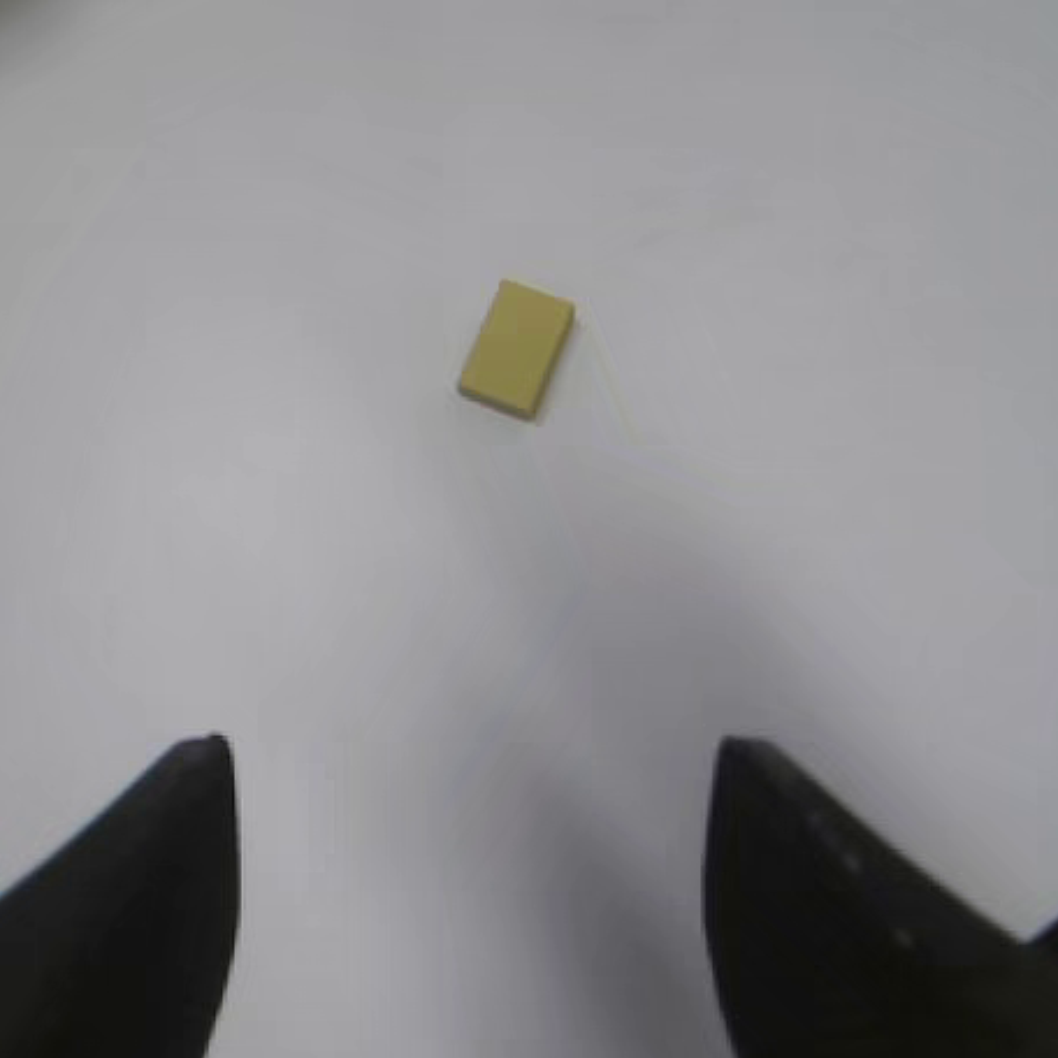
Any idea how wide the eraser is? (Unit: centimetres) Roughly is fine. 2 cm
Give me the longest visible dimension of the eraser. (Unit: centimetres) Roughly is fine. 3 cm
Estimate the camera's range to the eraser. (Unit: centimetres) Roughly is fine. 29 cm
